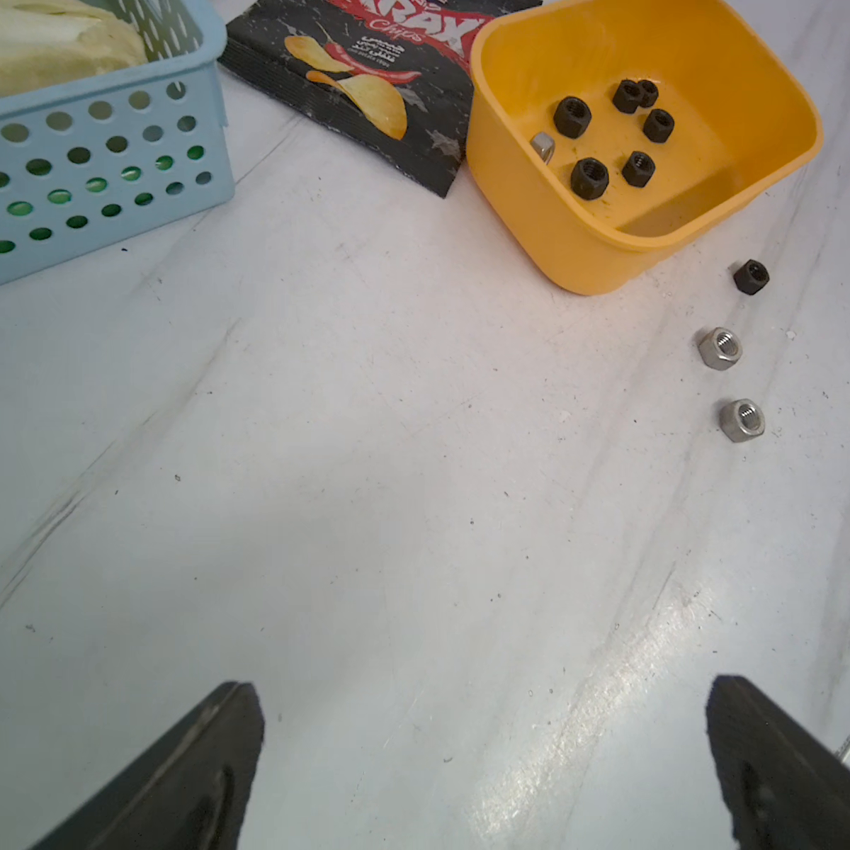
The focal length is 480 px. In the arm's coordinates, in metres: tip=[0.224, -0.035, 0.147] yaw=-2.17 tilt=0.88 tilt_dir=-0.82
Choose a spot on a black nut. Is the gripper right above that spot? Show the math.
Black nut: at (750, 277)
Going straight down, the gripper lands at: (388, 657)
Error right in the picture: about 0.244 m
Error up in the picture: about 0.230 m
Picture right, in the arm's axes = (cos(yaw), sin(yaw)) = (cos(-2.17), sin(-2.17)) = (-0.564, -0.826)
Picture up, in the arm's axes = (-sin(yaw), cos(yaw)) = (0.826, -0.564)
Move = error right * picture right + error up * picture up = 0.244 * (-0.564, -0.826) + 0.230 * (0.826, -0.564) = (0.052, -0.331) m
Goal = tip + move = (0.224, -0.035) + (0.052, -0.331) = (0.276, -0.366) m
Distance to move = sqrt(0.052^2 + (-0.331)^2) = 0.335 m
Lined up (within 0.02 m)? 0.335 >= 0.02, so no
